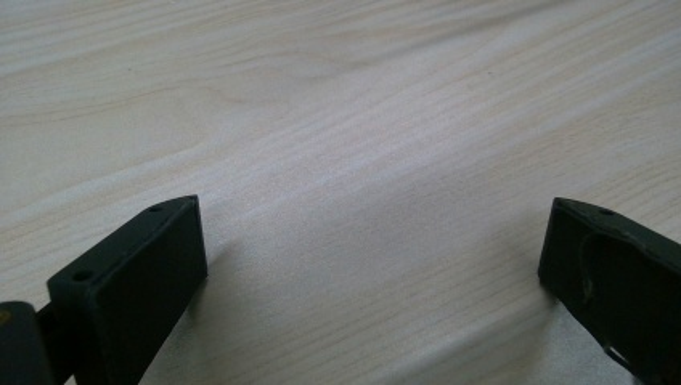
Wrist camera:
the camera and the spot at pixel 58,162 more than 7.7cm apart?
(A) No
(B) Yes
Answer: (B)
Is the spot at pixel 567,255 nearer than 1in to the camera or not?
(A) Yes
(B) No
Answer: (B)
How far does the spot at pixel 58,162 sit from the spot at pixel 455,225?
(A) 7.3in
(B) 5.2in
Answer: (B)
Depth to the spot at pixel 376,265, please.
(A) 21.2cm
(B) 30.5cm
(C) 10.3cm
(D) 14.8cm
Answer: (C)
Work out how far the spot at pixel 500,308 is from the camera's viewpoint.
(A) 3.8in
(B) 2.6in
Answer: (A)
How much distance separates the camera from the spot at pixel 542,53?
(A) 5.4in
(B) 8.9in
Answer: (A)
